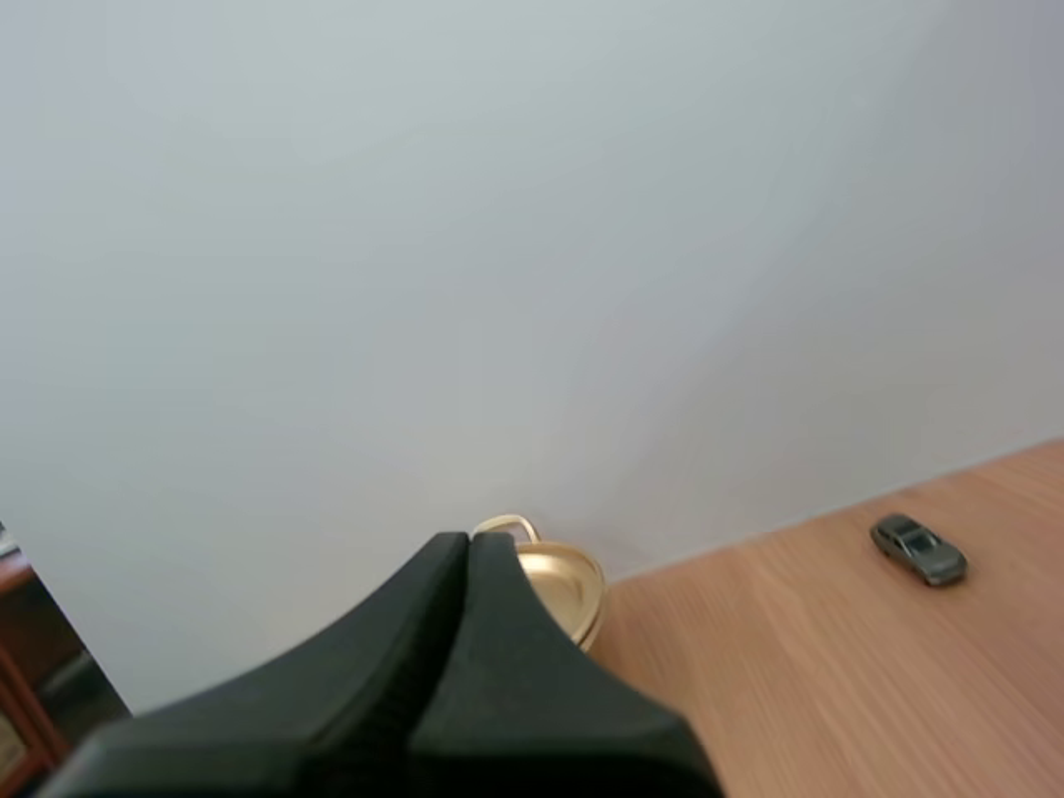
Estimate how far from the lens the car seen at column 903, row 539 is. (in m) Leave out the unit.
0.394
